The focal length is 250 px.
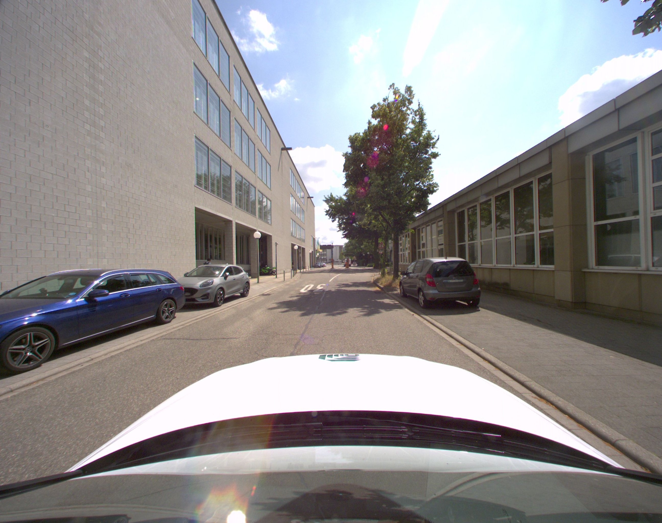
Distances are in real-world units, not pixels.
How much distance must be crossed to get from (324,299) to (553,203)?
315 inches

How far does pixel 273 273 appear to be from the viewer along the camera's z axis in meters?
29.2

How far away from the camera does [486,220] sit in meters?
11.5

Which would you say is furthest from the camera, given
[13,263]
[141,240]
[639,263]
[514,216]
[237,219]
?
[237,219]

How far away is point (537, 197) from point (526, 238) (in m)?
1.79

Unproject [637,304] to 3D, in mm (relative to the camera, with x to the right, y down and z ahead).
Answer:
(6731, 970, 5528)

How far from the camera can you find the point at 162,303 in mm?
6442

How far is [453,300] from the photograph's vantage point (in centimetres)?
827

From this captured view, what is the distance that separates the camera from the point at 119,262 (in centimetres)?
927

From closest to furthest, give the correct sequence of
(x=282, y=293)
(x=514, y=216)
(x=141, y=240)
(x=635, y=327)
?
1. (x=635, y=327)
2. (x=514, y=216)
3. (x=141, y=240)
4. (x=282, y=293)

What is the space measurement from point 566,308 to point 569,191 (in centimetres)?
315

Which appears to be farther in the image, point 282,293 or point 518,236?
point 282,293

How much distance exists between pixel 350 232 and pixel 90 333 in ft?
130

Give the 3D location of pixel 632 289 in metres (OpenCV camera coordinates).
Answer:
(6.72, 0.67, 5.60)

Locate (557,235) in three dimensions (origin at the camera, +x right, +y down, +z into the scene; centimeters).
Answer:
(640, -69, 713)

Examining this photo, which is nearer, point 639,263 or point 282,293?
point 639,263

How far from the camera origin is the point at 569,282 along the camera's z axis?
6.80m

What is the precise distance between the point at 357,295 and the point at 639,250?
27.9 feet

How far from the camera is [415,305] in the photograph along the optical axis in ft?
27.4

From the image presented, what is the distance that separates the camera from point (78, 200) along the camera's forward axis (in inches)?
309

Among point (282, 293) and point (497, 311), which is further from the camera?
point (282, 293)

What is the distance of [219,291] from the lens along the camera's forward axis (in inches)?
355

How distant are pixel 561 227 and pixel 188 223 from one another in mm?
15862
